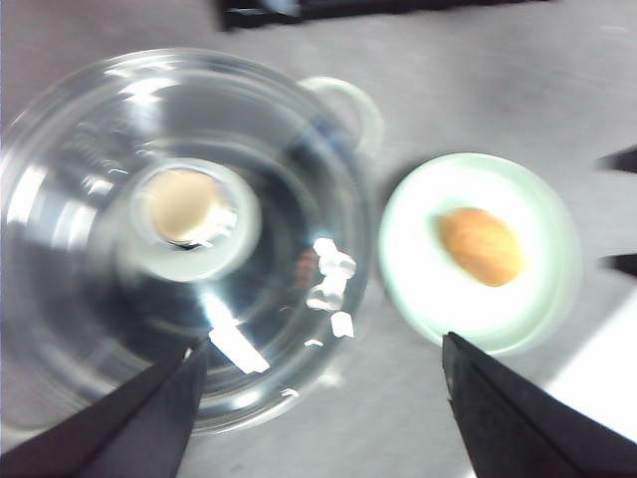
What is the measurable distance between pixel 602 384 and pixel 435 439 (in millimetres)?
198

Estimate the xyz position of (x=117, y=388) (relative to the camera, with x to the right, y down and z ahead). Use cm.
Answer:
(-4.5, 3.2, 9.6)

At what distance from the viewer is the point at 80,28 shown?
43.8cm

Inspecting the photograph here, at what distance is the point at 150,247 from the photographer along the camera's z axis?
0.806 ft

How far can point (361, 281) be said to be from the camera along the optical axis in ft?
0.990

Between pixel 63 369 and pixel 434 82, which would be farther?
pixel 434 82

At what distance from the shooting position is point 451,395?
0.119 m

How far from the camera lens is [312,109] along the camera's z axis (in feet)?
1.040

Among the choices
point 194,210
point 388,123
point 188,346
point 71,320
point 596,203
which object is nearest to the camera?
point 194,210

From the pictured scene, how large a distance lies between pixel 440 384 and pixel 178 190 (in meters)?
0.330

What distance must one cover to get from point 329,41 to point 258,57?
3.22 inches

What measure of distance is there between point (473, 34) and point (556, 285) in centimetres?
30.4

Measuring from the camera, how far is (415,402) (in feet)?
1.435

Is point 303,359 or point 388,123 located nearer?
point 303,359

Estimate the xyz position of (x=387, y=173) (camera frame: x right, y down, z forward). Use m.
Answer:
(0.060, -0.068, 0.477)

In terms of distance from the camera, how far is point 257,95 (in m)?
0.314

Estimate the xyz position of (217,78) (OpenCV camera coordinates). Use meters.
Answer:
(-0.077, -0.109, 0.309)

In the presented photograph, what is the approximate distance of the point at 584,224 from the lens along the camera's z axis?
51.7cm

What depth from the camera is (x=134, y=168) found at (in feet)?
1.168

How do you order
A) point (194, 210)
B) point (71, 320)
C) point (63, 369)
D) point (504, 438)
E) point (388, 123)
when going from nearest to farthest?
point (504, 438) < point (194, 210) < point (63, 369) < point (71, 320) < point (388, 123)

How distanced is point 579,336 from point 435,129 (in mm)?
271

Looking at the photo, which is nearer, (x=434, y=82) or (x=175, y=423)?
(x=175, y=423)

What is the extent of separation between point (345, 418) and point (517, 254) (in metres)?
0.222
